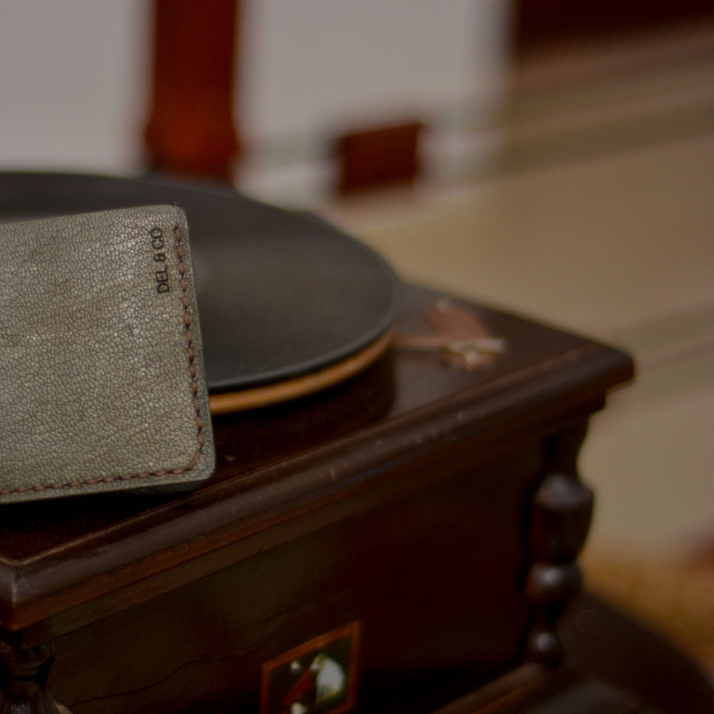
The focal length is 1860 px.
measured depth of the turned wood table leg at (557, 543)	69.7 centimeters
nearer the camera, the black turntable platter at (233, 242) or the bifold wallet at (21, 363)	the bifold wallet
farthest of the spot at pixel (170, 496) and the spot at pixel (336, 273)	the spot at pixel (336, 273)
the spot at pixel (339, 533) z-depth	63.8 centimeters
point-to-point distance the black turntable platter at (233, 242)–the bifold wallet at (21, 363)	18.9 centimeters
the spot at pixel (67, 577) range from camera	54.2 centimeters
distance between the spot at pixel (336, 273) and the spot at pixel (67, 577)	21.3 centimeters
